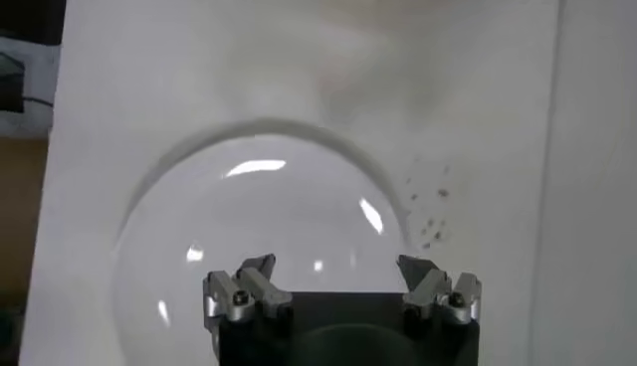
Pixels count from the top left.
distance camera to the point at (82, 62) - 33.3 cm
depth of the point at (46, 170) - 32.8 cm
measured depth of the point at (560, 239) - 43.4 cm
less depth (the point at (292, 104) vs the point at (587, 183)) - the point at (292, 104)
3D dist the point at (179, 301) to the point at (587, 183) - 53.9 cm
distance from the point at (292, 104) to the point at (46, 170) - 26.2 cm
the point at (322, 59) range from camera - 38.1 cm
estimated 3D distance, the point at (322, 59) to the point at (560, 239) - 39.2 cm
